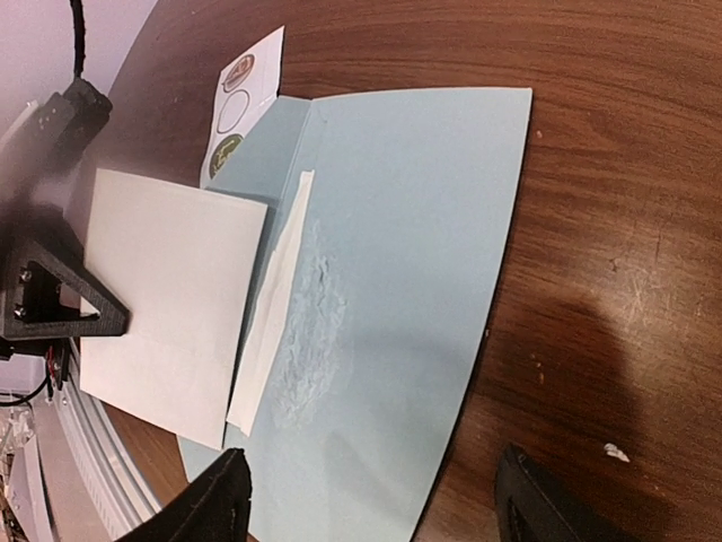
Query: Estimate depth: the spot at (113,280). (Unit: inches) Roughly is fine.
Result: 7in
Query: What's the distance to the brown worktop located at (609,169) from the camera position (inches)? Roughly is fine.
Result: 4in
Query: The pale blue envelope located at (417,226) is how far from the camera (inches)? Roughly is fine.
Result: 5in
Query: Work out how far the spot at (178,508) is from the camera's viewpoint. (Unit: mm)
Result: 61mm
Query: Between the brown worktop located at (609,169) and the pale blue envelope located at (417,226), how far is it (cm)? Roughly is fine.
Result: 7cm
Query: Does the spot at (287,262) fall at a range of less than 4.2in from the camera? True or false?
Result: False
